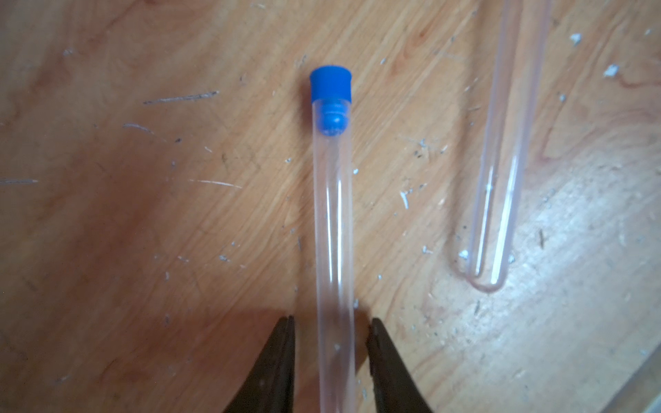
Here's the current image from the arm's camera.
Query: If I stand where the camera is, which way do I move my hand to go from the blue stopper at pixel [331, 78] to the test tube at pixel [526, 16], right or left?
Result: right
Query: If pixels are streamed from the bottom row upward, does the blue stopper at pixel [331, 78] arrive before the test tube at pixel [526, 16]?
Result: yes
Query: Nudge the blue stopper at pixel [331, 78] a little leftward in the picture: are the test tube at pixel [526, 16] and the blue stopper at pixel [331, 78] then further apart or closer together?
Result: further apart
